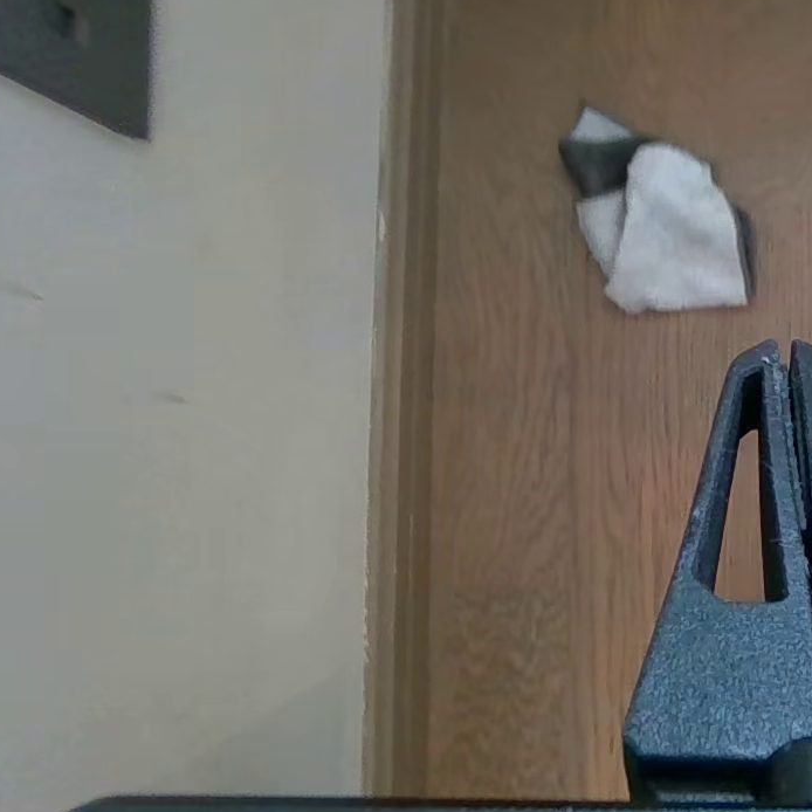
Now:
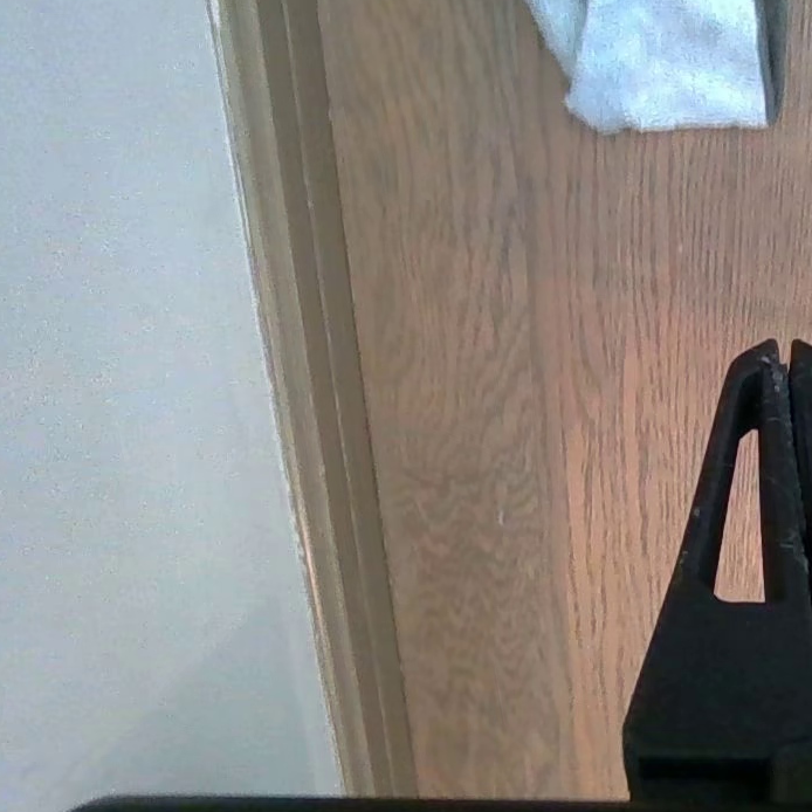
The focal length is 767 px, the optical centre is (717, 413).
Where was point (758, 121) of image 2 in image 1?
[740, 300]
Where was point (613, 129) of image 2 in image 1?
[637, 309]
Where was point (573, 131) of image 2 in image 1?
[608, 316]
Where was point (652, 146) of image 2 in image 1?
[665, 324]
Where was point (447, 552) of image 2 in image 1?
[482, 671]
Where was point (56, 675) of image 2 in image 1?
[208, 647]
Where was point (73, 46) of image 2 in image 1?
[315, 228]
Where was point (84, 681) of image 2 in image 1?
[219, 666]
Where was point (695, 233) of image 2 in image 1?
[697, 384]
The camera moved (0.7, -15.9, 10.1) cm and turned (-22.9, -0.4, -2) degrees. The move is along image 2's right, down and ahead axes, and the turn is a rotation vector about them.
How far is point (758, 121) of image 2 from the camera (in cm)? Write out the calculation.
Match in image 1: (740, 300)
Lens distortion: small
Corrected for the turn = (740, 300) rotated by (22.9, 0.4, 2) degrees = (760, -52)
Parallax in y = -52 − 121 = -173 px
Pixels from centre = -52 − 413 = -465 px
Depth = (focal length × move down − pixels from centre × move ahead) / parallax = (767 × (-15.9) − (-465) × 10.1) / (-173) = (-12195.3 − (-4696.5)) / (-173) = -7498.8 / (-173) = 43.3 cm
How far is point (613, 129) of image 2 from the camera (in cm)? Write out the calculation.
Match in image 1: (637, 309)
Lens distortion: small
Corrected for the turn = (637, 309) rotated by (22.9, 0.4, 2) degrees = (641, -44)
Parallax in y = -44 − 129 = -173 px
Pixels from centre = -44 − 413 = -457 px
Depth = (focal length × move down − pixels from centre × move ahead) / parallax = (767 × (-15.9) − (-457) × 10.1) / (-173) = (-12195.3 − (-4615.7)) / (-173) = -7579.6 / (-173) = 43.8 cm
